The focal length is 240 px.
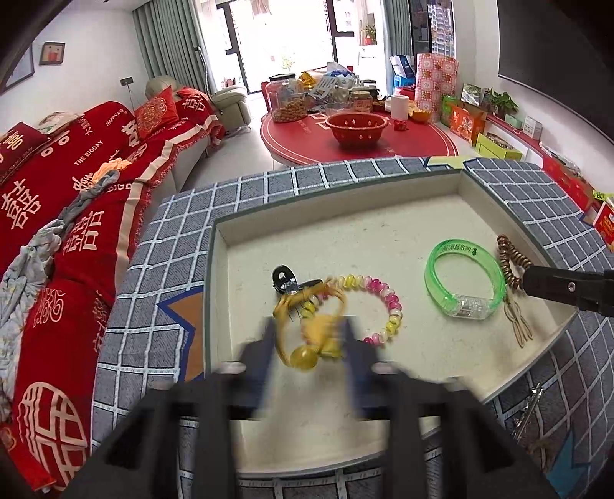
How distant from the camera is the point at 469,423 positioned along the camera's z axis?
0.044 metres

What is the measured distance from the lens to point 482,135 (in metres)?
1.284

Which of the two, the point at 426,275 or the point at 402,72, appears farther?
the point at 402,72

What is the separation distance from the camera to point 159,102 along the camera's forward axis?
4.132 feet

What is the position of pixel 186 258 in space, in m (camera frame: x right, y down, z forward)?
(-0.136, -0.005, 0.237)

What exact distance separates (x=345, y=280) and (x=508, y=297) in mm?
149

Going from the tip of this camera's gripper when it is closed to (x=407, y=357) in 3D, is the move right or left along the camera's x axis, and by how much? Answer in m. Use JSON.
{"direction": "right", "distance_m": 0.066}

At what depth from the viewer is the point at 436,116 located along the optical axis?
1835mm

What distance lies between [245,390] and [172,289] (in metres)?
0.185

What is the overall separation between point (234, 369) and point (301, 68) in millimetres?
4659

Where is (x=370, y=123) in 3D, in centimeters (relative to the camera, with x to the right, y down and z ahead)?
(18.7, -43.4, 62.9)

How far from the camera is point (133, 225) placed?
72.1 centimetres

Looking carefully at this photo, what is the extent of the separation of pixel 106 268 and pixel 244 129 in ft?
6.732

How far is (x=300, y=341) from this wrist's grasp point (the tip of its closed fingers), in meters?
0.036

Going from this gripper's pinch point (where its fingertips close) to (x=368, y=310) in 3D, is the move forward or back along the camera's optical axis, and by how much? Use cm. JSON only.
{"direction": "forward", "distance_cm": 3.7}

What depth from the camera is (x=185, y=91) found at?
1658 mm

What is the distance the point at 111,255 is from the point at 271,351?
0.825 meters

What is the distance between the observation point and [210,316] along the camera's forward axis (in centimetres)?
15.2

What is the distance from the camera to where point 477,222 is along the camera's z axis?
0.703 ft

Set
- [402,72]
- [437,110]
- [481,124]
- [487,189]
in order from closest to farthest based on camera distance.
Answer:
[487,189], [481,124], [437,110], [402,72]

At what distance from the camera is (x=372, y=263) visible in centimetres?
19.5

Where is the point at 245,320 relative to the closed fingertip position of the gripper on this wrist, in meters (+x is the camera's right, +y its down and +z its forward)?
(-0.050, 0.010, 0.048)

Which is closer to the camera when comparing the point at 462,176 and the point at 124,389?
the point at 124,389

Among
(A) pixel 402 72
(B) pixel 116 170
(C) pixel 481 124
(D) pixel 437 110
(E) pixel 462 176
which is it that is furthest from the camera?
(A) pixel 402 72

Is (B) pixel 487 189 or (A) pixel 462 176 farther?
(A) pixel 462 176

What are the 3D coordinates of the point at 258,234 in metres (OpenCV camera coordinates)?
(-0.051, -0.028, 0.231)

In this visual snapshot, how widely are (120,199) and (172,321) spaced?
0.845 m
